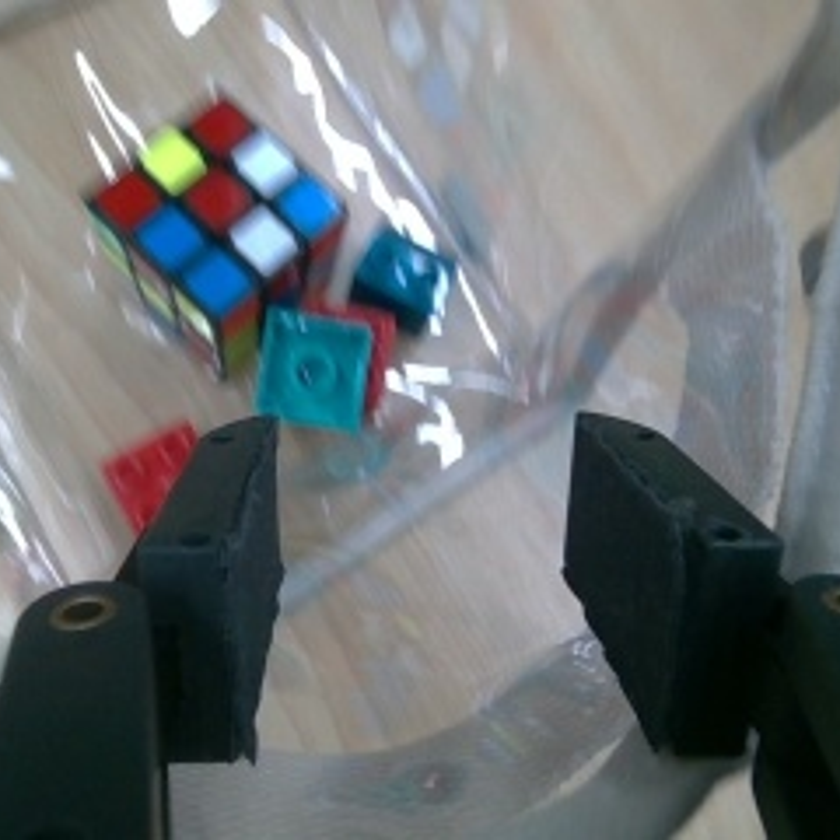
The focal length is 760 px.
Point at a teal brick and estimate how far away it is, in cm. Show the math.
Position in the image: (316, 372)
Opposite edges: (304, 426), (326, 317)
Size in pixels = √((326 - 304)² + (426 - 317)²) = 111 px
Actual size ≈ 3.4 cm
Distance = focal length × actual size / size in pixels = 760 × 3.4 / 111 = 23.3 cm
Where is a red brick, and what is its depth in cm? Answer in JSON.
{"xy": [155, 467], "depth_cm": 24.0}
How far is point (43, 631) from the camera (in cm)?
6.5
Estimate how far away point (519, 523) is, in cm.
27.2
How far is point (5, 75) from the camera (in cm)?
28.4
